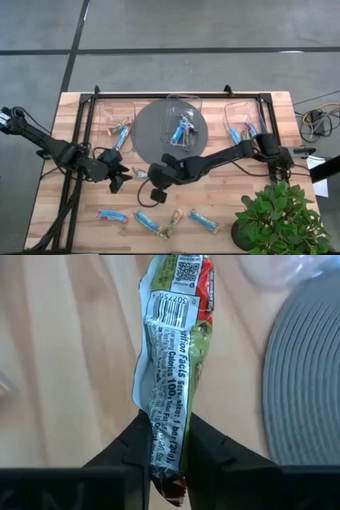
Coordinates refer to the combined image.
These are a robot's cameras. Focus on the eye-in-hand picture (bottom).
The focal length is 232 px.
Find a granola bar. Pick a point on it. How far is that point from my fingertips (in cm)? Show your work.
Where the fingertips would meet: at (169, 420), depth ≈ 10.9 cm
Granola bar: at (170, 361), depth ≈ 9.4 cm
Forward = object depth − fingertip depth = 9.4 − 10.9 = -1.5 cm
Right of the fingertips ≈ -0.1 cm
Down from the fingertips ≈ -2.6 cm
Total distance = √(forward² + right² + down²) = √((-1.5)² + (-0.1)² + (-2.6)²) = 3.0 cm
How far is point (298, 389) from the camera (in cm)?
18.2
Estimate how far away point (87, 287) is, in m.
0.227
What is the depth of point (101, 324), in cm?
21.4
